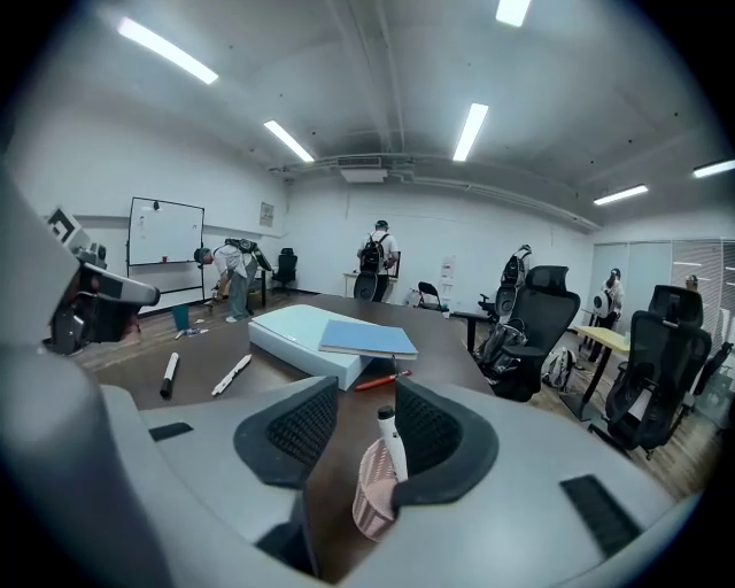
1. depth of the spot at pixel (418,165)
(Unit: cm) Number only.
318.9
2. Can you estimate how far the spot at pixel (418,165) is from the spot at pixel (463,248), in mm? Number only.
2022
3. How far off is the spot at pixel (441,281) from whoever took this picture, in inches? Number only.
134.3
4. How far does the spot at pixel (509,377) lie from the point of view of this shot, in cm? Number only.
76.8
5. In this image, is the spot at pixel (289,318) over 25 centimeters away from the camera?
yes
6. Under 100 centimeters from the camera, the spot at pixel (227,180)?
no
